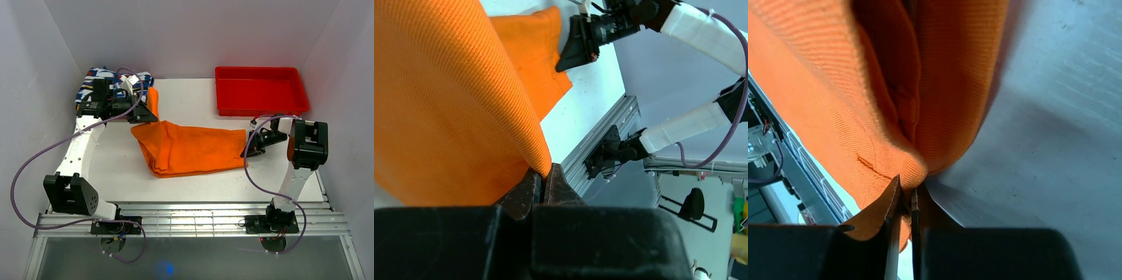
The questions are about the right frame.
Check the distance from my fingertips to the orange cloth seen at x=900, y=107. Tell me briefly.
2.3 in from the fingertips.
